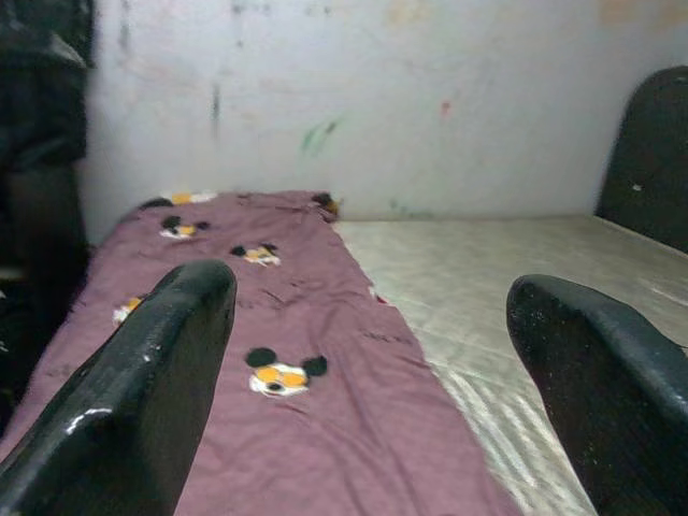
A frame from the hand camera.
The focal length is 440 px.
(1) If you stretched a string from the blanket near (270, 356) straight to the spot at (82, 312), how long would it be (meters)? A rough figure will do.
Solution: Roughly 0.37 m in a straight line.
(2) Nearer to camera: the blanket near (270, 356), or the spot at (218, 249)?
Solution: the blanket near (270, 356)
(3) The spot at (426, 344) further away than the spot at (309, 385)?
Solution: Yep
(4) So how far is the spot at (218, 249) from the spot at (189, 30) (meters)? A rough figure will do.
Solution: roughly 0.58 m
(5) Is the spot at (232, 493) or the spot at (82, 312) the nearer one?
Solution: The spot at (232, 493) is the nearer one.
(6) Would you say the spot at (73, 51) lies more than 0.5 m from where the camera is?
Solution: Yep
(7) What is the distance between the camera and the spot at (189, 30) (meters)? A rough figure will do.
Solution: 1.12 m or so.
